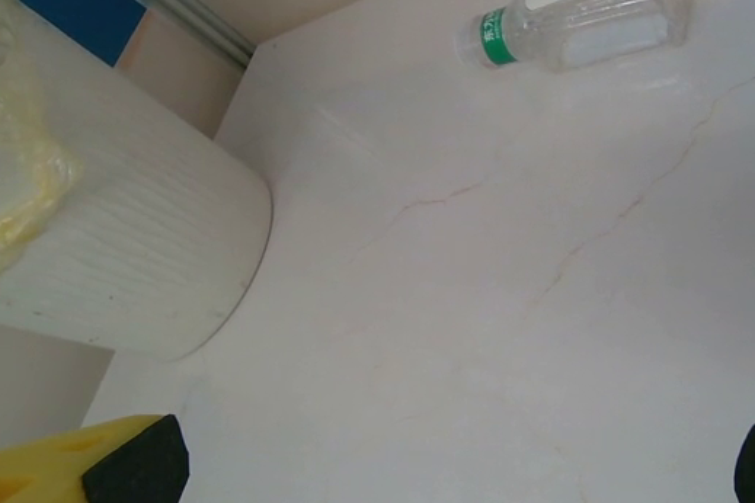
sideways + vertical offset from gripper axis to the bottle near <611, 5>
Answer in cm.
To center the bottle near <611, 5> on the tool axis, the gripper moves 9.4 centimetres to the right and 4.5 centimetres up.
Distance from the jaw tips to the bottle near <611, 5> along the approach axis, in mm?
Roughly 311 millimetres ahead of the tips.
